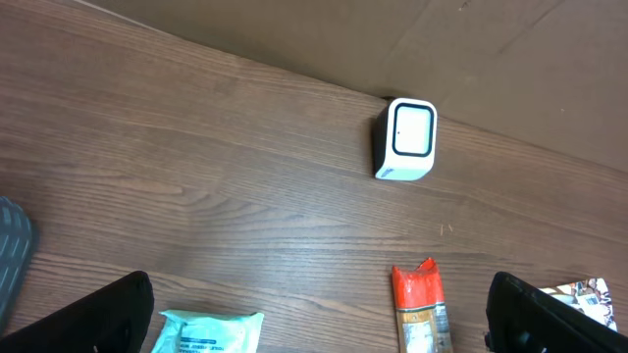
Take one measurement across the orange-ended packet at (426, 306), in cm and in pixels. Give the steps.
Actual size ≈ 7.9 cm
Edges: (396, 310), (444, 304)
Size in pixels = √((444 - 396)² + (310 - 304)²) = 48 px
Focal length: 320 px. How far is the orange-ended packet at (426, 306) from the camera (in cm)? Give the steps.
Distance from the camera = focal length × actual size / size in pixels = 320 × 7.9 / 48 = 52.7 cm
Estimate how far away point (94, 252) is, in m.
0.42
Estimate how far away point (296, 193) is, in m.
0.52
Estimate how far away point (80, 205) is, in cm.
43.6
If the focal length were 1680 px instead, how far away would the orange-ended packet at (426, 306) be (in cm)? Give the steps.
Distance from the camera = focal length × actual size / size in pixels = 1680 × 7.9 / 48 = 276.5 cm
